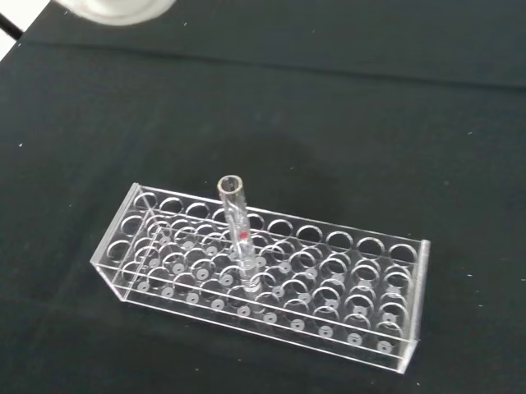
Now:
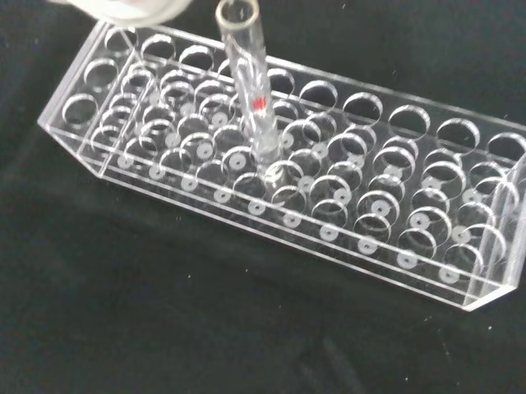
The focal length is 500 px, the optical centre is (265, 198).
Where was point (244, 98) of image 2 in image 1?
[233, 233]
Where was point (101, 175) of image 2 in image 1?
[125, 299]
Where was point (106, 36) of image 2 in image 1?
[134, 200]
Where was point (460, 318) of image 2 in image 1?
[397, 379]
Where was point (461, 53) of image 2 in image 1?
[375, 194]
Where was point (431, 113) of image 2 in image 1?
[353, 235]
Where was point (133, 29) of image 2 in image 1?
[153, 194]
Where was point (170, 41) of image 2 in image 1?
[179, 200]
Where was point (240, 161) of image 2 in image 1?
[228, 279]
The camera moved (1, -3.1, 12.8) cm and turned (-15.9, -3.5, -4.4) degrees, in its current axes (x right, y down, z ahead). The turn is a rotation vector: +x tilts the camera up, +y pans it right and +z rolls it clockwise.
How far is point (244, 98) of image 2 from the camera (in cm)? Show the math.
In image 1: (233, 233)
Lens distortion: small
With the camera's turn undone = (233, 233) rotated by (15.9, 3.5, 4.4) degrees = (266, 91)
Parallax in x = 266 - 244 = 22 px
Pixels from centre = 266 - 265 = 1 px
Depth = (focal length * move right - pixels from centre * move ahead) / parallax = (500 * 1 - 1 * 12.8) / 22 = (500 - 12.8) / 22 = 487.2 / 22 = 22.1 cm
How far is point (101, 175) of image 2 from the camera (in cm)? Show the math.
In image 1: (125, 299)
Lens distortion: small
With the camera's turn undone = (125, 299) rotated by (15.9, 3.5, 4.4) degrees = (157, 149)
Parallax in x = 157 - 101 = 56 px
Pixels from centre = 157 - 265 = -108 px
Depth = (focal length * move right - pixels from centre * move ahead) / parallax = (500 * 1 - (-108) * 12.8) / 56 = (500 - (-1382.4)) / 56 = 1882.4 / 56 = 33.6 cm
